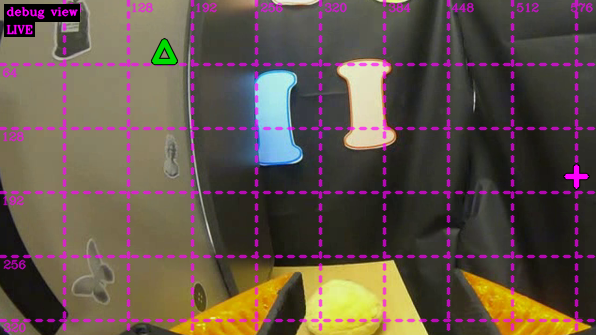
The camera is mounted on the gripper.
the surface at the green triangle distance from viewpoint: 11.4 inches
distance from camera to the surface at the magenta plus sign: 16.5 inches
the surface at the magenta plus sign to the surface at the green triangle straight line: 29.2 inches
